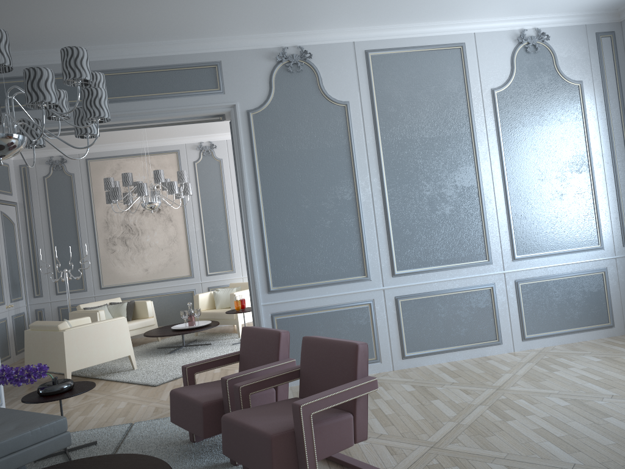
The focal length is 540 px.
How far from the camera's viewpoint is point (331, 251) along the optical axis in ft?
14.1

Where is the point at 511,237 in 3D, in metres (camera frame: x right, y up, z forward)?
(1.64, -0.10, 4.48)

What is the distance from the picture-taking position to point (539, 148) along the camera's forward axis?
4.53 metres

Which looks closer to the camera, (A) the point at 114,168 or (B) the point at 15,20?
(B) the point at 15,20

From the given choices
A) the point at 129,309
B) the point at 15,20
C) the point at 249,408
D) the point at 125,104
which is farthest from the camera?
the point at 129,309

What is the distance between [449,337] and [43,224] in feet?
19.1

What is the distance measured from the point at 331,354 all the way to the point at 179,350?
4.00 m

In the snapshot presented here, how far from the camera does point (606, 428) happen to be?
2758 mm

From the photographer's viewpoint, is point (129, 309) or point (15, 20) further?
point (129, 309)

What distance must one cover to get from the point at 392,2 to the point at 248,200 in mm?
1801

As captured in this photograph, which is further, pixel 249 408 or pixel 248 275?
pixel 248 275

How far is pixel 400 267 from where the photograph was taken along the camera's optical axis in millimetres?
4356

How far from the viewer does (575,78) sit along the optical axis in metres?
4.60

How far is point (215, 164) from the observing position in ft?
25.6

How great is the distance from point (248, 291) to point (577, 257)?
383 cm

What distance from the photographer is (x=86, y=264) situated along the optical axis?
24.7 feet

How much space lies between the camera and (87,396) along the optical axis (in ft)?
15.4

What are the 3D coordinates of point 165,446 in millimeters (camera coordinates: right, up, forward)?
(-869, -1311, 3203)

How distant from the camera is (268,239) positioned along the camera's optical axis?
13.9 ft

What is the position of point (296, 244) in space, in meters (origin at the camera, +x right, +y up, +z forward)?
(-0.13, -0.15, 4.26)

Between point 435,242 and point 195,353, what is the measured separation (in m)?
3.05

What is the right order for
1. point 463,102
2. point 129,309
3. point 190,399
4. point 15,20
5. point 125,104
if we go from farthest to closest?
point 129,309 > point 463,102 > point 125,104 > point 15,20 > point 190,399

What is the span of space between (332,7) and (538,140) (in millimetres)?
2050
